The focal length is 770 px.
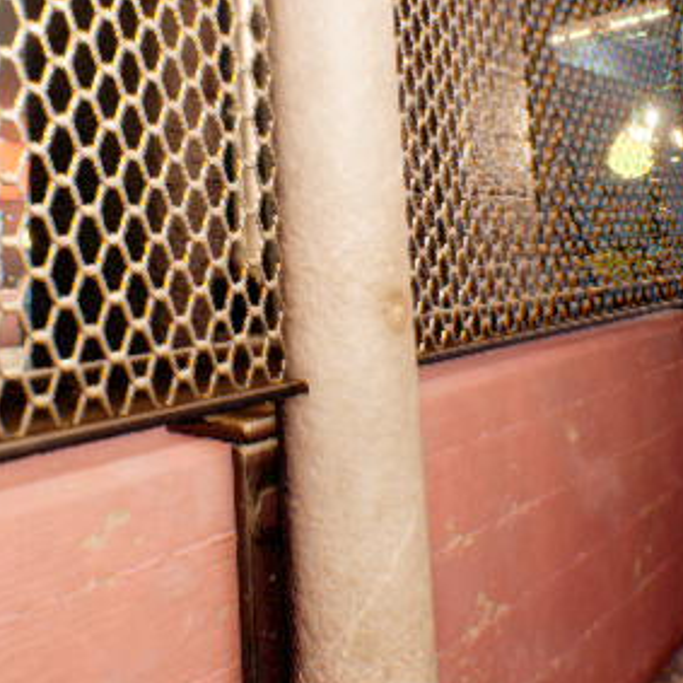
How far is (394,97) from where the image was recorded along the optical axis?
1066 millimetres

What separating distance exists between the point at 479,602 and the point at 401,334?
2.98 ft

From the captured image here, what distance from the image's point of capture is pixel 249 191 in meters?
1.24

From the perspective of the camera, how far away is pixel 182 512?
46.7 inches

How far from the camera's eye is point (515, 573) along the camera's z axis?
1.89 metres

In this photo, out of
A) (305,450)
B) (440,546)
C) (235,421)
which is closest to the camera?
(305,450)

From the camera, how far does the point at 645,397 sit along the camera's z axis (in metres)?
2.47

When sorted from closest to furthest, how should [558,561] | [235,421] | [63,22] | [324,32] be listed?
[324,32]
[235,421]
[558,561]
[63,22]

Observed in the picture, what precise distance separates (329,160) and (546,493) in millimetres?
1259

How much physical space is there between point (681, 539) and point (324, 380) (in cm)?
202

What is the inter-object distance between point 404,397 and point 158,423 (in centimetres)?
35

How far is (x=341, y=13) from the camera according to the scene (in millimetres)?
994

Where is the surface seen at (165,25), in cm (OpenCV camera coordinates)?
(-74, -132, 301)

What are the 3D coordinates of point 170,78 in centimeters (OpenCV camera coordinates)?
(-71, -109, 303)

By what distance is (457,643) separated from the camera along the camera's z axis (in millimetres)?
1717

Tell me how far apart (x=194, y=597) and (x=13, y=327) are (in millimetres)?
11745

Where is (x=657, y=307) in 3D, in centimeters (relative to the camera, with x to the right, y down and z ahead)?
(79, -10, 199)

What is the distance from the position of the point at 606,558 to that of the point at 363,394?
1.46 m

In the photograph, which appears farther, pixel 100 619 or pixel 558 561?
pixel 558 561

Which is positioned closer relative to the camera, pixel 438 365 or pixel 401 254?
pixel 401 254

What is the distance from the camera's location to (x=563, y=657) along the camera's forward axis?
2055mm

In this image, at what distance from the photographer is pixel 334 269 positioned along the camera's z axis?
1.03m

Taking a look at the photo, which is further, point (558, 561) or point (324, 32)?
point (558, 561)
